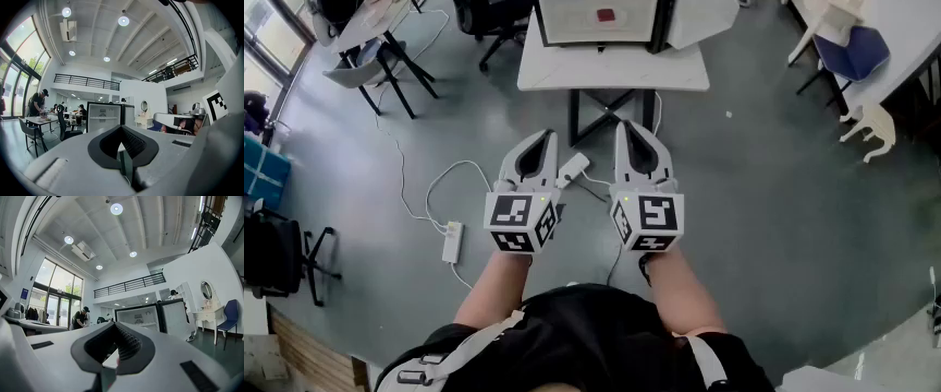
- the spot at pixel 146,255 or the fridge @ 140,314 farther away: the spot at pixel 146,255
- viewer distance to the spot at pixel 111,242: 4.11 m
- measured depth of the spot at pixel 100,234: 3.24 m
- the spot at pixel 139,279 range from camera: 5.14 m
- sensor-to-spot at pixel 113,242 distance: 4.09 m
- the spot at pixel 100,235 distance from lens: 3.27 m
